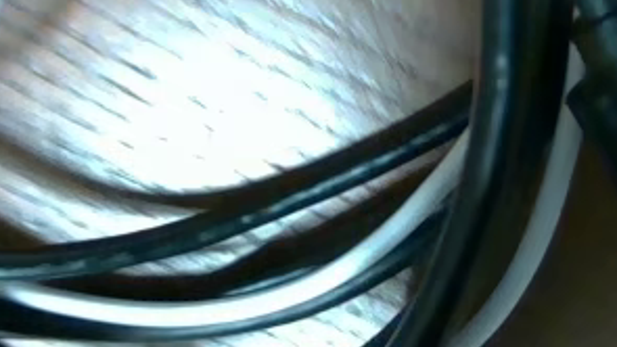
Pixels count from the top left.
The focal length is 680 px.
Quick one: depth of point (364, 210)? 9.2cm.
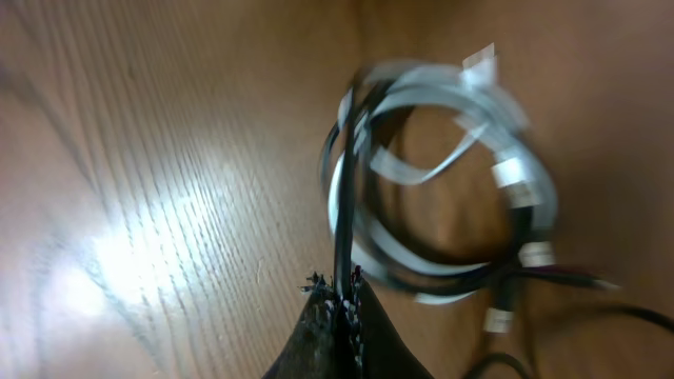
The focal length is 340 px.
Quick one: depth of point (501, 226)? 20.3cm.
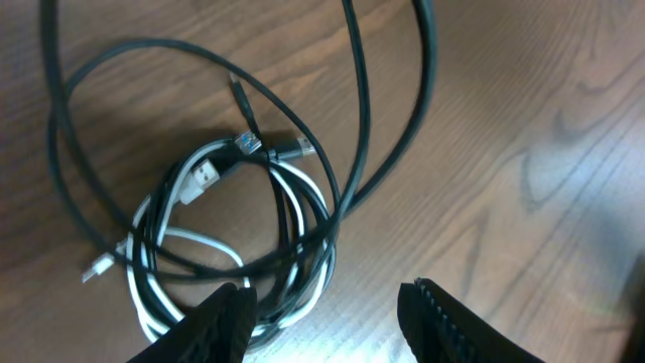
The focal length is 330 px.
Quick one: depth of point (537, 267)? 29.0cm.
